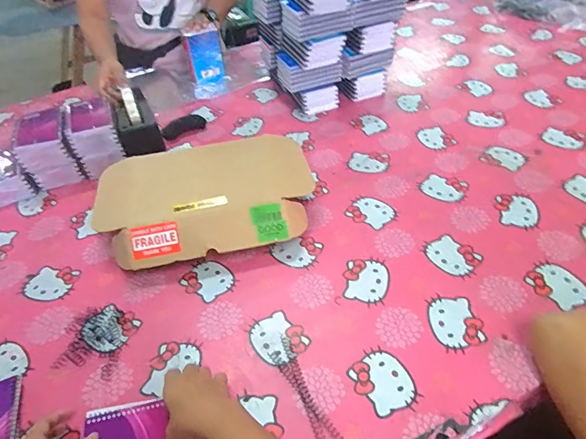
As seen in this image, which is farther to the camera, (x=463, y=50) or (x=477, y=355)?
(x=463, y=50)

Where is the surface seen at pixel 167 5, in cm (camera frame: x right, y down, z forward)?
(-36.2, -61.3, 114.2)

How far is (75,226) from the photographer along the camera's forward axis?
2.431 feet

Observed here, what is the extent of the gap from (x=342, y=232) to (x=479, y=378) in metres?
0.308

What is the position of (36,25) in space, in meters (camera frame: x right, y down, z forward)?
(-1.122, -0.841, 1.717)

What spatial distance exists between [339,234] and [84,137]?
0.532 metres

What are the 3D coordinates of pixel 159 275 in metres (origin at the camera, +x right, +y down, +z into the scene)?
(-0.224, 0.096, 0.637)

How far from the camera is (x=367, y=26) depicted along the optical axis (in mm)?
884

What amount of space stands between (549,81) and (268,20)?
73.4 cm

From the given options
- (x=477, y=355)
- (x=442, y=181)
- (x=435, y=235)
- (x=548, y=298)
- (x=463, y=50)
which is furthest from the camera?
(x=463, y=50)

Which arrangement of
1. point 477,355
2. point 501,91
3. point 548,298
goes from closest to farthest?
point 477,355 < point 548,298 < point 501,91

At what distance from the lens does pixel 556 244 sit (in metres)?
0.648

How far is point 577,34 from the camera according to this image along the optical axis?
3.971ft

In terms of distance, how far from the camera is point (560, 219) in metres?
0.686

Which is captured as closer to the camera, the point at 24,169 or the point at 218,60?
the point at 24,169

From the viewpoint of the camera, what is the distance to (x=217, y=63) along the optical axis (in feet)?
3.623

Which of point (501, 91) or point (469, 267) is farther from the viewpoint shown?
point (501, 91)

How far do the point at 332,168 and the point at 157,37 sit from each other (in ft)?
2.433

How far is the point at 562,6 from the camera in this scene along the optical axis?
1.236 metres

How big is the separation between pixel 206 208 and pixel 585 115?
2.891 ft

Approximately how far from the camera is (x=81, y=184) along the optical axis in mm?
831

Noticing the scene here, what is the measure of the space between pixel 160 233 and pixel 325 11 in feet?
1.832

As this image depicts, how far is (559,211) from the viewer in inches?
27.56
